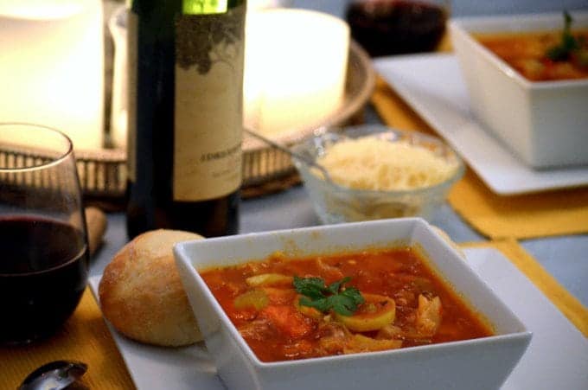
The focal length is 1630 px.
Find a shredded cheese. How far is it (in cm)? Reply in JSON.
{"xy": [385, 165], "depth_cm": 114.8}
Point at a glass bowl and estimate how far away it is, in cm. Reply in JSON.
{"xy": [366, 199], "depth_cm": 110.7}
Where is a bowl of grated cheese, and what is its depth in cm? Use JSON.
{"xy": [376, 173], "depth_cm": 113.8}
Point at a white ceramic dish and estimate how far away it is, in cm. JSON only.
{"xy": [520, 98], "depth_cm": 122.0}
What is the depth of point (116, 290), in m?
0.970
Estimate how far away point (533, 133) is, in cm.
122.3
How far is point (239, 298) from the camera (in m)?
0.935
